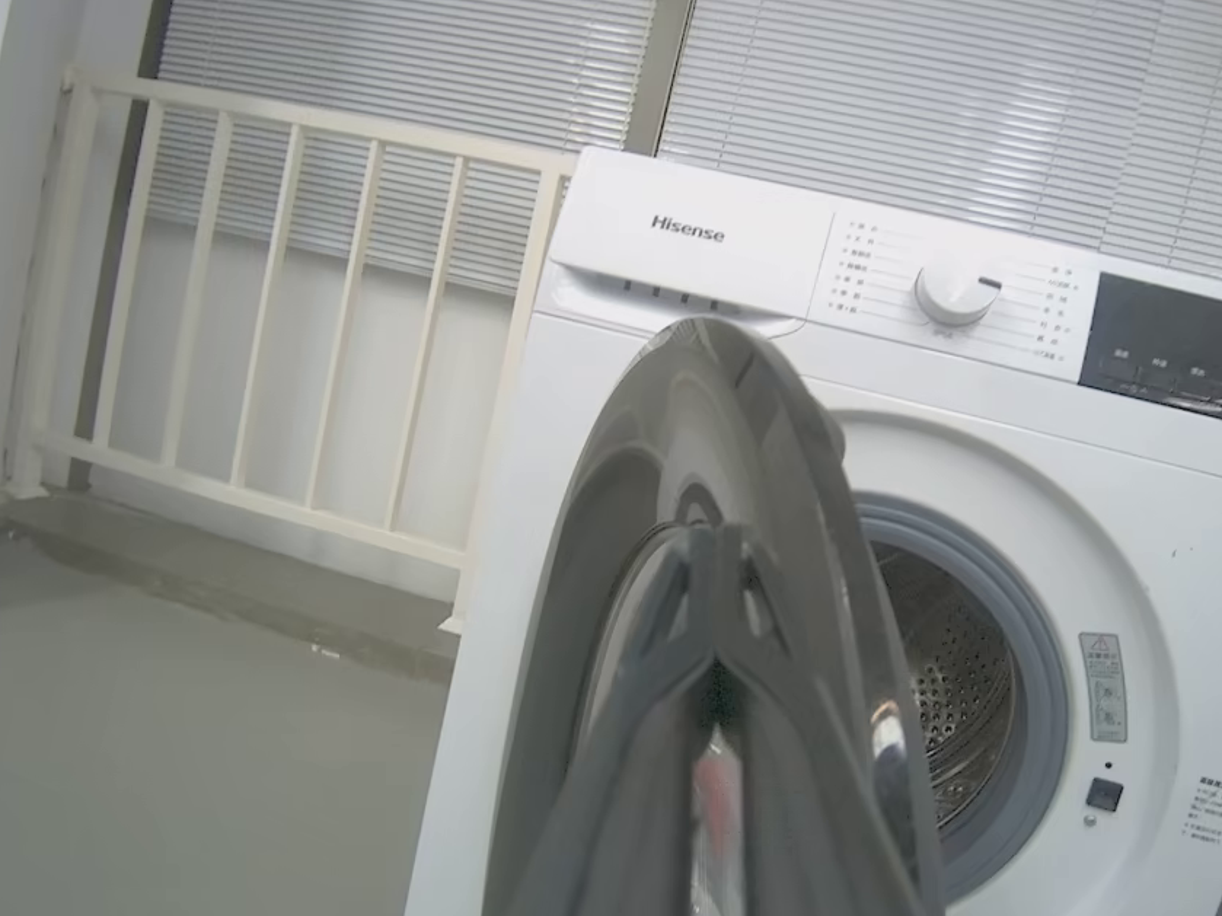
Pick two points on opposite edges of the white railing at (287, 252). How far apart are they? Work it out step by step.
Actual size ≈ 81.1 cm
Opposite edges: (226, 502), (323, 109)
Size in pixels = sqrt((323 - 226)^2 + (502 - 109)^2) = 405 px
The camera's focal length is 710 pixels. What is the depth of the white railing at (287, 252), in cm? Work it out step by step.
Depth = focal length * actual size / size in pixels = 710 * 81.1 / 405 = 142.2 cm
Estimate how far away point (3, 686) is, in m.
1.031
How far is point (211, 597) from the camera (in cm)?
136.2
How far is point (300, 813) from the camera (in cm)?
95.5
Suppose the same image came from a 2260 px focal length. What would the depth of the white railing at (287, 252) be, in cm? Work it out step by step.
Depth = focal length * actual size / size in pixels = 2260 * 81.1 / 405 = 452.6 cm
